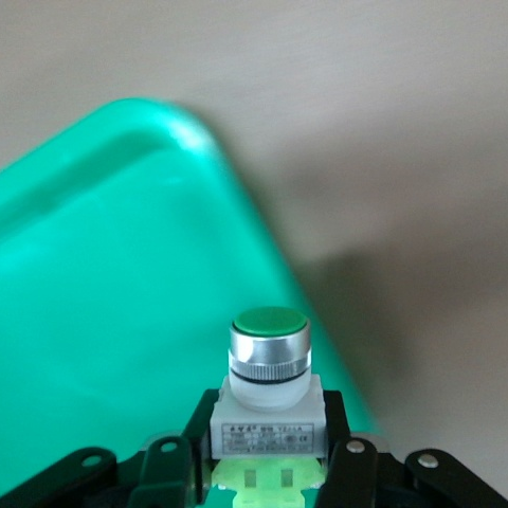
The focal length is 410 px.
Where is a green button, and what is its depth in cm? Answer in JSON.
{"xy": [265, 322], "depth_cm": 13.8}
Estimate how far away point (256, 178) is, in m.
0.218
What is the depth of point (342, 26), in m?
0.193
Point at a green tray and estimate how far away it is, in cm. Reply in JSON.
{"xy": [111, 253], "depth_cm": 23.9}
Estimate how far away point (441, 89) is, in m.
0.198
